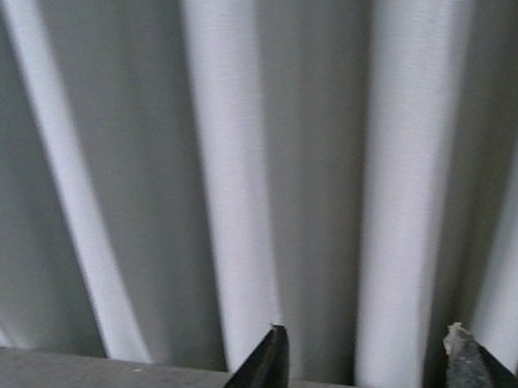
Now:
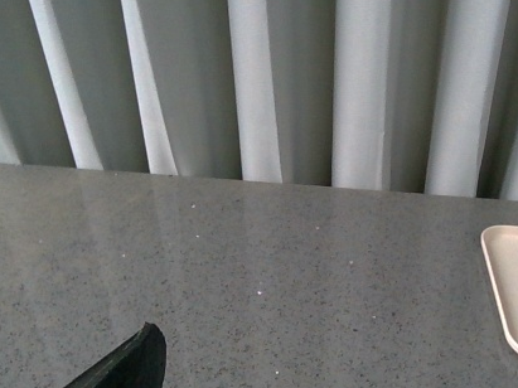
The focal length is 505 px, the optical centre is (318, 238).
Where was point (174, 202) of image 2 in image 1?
out of view
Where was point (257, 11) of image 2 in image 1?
[72, 158]
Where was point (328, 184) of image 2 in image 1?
[221, 358]
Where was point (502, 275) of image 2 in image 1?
out of view
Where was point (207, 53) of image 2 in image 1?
[32, 196]
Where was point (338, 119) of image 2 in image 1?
[219, 289]
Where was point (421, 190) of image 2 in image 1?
[349, 369]
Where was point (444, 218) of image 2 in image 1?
out of view
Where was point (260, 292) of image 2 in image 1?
out of view
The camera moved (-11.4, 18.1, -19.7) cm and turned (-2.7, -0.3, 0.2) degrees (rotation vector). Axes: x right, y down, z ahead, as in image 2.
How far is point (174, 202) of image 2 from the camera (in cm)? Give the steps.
In image 1: out of view, so can't triangulate
Estimated depth ≈ 65.3 cm
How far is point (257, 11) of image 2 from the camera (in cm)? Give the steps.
In image 1: (72, 158)
Lens distortion: small
Corrected for the turn = (72, 158) rotated by (2.7, 0.3, -0.2) degrees = (73, 135)
Shift in x = 73 - 257 = -184 px
Pixels from centre = 73 - 318 = -245 px
Depth = (focal length * move right - pixels from centre * move ahead) / shift = (505 * (-11.4) - (-245) * (-19.7)) / (-184) = (-5757 - 4826.5) / (-184) = -10583.5 / (-184) = 57.5 cm
